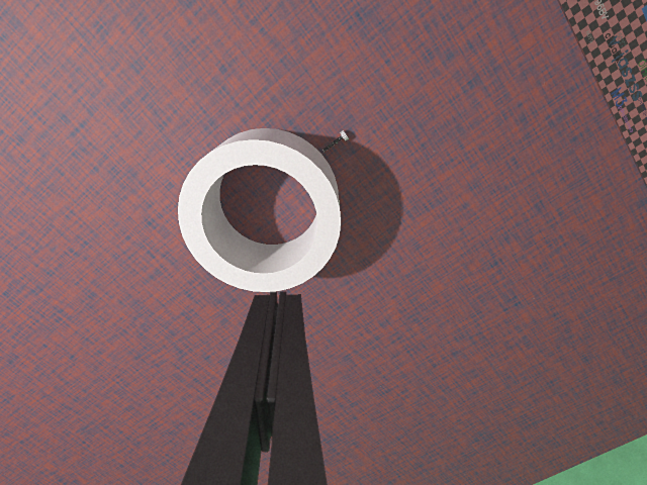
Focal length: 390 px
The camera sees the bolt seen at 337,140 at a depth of 0.28 m.
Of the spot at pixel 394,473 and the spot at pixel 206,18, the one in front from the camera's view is the spot at pixel 206,18.
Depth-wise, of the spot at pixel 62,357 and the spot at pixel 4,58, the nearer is the spot at pixel 4,58.
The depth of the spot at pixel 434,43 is 0.26 m.
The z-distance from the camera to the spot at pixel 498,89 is 0.27 m.
